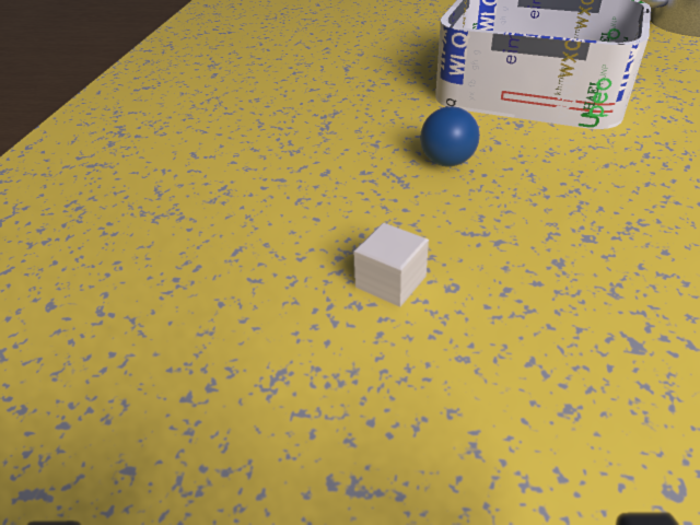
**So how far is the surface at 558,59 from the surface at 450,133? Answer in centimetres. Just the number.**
9

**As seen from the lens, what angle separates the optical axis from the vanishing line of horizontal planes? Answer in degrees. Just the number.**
41

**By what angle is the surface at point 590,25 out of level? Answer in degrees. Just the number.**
90

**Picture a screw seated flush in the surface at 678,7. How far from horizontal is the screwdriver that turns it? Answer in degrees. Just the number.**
0

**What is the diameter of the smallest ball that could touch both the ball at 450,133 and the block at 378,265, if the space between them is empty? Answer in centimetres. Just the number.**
8

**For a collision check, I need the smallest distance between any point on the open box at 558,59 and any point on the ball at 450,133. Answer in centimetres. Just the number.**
5

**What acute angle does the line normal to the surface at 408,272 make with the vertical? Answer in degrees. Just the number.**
90

